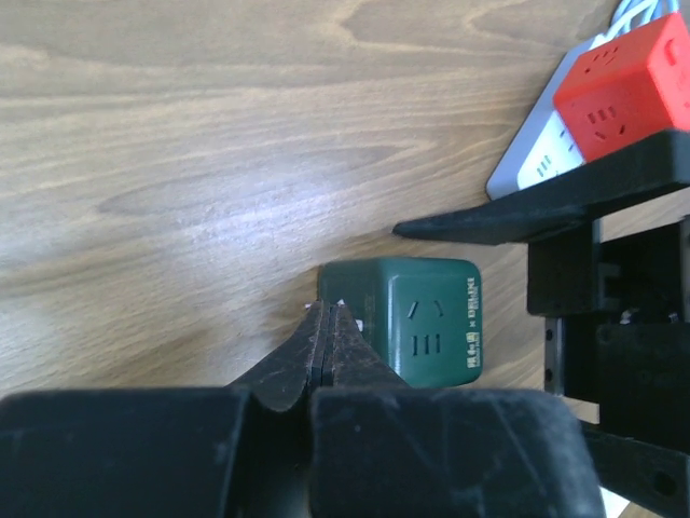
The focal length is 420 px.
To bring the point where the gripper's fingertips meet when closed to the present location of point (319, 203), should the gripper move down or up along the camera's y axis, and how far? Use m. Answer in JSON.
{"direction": "up", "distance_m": 0.047}

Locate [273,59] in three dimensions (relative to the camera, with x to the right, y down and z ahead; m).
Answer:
(-0.036, -0.100, 0.204)

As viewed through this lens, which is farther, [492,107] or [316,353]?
[492,107]

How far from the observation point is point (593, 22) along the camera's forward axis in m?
0.369

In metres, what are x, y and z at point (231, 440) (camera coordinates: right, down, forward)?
(-0.010, 0.016, 0.037)

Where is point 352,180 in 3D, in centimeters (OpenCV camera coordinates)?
(0.2, -4.5, 22.5)

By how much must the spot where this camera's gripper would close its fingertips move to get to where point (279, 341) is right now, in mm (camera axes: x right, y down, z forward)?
(-26, 20, 49)

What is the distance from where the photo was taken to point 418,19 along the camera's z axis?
0.256 m

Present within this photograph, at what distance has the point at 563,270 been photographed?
0.665 ft

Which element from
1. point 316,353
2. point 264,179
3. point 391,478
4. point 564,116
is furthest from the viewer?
point 564,116

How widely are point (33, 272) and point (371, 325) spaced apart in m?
0.125

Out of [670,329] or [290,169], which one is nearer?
[670,329]

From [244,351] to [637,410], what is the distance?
158 mm

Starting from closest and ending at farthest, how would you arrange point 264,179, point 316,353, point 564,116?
point 316,353, point 264,179, point 564,116

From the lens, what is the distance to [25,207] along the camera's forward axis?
149 mm

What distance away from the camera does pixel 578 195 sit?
0.542 feet

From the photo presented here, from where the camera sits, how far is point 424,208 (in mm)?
251

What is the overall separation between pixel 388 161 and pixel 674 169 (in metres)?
0.134

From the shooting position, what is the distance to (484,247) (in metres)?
0.277

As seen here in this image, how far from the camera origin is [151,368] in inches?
6.63

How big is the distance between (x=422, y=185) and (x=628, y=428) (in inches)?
6.16

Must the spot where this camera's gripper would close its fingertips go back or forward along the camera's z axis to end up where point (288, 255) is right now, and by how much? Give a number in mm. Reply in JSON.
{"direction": "forward", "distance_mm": 53}

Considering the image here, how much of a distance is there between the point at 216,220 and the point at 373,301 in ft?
0.256

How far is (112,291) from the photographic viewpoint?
0.533 feet

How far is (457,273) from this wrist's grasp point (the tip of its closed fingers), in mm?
64

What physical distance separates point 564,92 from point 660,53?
0.170 feet

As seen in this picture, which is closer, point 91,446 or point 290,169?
point 91,446
